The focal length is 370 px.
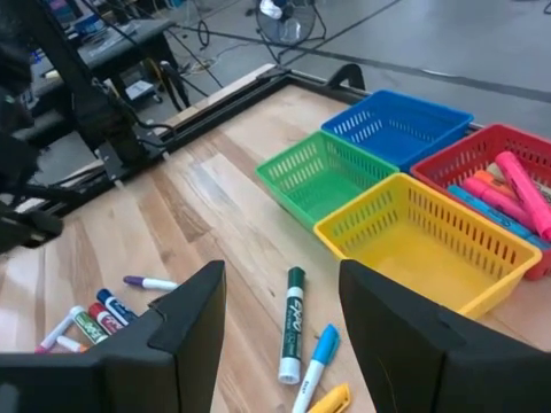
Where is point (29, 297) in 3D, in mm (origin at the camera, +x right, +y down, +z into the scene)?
(-371, 138, 528)

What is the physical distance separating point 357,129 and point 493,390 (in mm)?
524

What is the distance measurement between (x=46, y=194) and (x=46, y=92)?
21.70 inches

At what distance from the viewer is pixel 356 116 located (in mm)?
542

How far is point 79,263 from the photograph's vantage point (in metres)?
0.554

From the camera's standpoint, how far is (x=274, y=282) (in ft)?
1.356

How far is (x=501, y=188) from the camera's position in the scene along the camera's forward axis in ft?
1.286

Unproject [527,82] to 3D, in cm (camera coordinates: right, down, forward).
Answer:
(138.3, -68.7, 215.6)

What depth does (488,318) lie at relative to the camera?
318 millimetres

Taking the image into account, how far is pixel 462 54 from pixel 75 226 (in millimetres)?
2766

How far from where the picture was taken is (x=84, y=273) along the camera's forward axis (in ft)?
1.748

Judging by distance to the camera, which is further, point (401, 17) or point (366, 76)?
point (401, 17)

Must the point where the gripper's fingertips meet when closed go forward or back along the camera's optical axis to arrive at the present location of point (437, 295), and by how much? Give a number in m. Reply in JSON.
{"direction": "forward", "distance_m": 0.235}

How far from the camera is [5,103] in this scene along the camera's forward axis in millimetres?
345

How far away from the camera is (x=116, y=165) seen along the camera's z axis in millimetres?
718

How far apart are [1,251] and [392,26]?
366.2cm

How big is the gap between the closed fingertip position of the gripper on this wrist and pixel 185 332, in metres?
0.049

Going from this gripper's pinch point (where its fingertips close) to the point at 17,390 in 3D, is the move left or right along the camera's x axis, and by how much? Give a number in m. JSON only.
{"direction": "left", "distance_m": 0.027}

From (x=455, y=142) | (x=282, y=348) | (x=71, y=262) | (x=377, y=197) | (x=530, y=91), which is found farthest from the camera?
(x=530, y=91)

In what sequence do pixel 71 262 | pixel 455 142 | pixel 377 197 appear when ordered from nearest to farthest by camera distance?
pixel 377 197 < pixel 455 142 < pixel 71 262

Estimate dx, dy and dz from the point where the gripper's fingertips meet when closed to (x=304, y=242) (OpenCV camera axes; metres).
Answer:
(0.032, 0.024, 0.336)

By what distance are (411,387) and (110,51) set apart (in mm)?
1276

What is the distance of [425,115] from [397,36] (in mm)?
3086

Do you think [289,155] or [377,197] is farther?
[289,155]

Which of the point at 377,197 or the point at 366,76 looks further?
the point at 366,76

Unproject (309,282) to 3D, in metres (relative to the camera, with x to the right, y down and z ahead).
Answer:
(0.035, 0.081, 0.400)

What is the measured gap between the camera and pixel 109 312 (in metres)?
0.432
